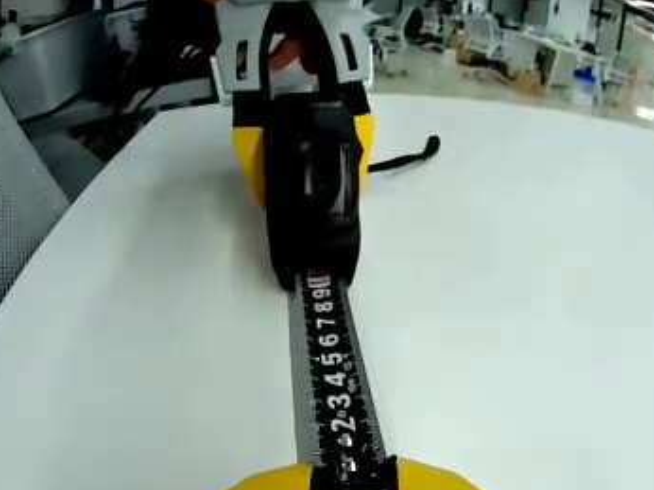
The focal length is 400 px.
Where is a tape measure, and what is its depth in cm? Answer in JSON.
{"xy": [346, 439], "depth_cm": 11.9}
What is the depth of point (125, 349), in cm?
16.3
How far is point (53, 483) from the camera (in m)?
0.104
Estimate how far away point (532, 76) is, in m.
3.881
